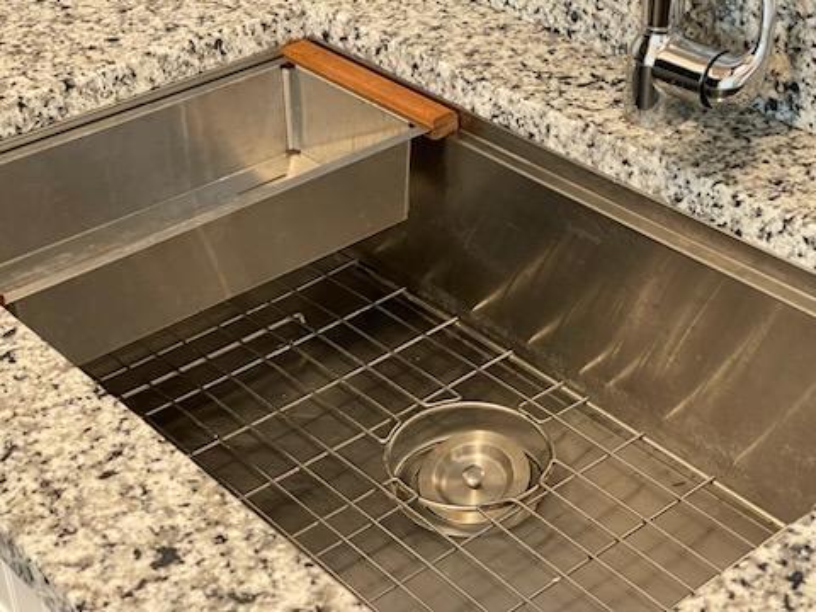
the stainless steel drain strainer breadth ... 0.4 feet
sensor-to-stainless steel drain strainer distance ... 5.7 feet
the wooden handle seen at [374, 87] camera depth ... 5.7 feet
